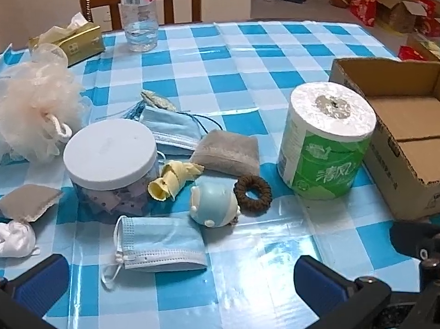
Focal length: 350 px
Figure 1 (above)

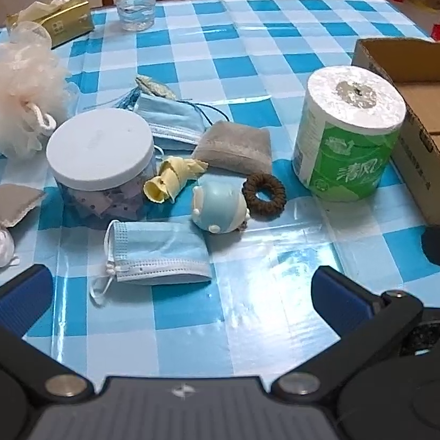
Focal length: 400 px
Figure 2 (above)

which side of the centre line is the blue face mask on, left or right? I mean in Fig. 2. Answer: left
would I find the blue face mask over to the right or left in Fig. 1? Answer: left
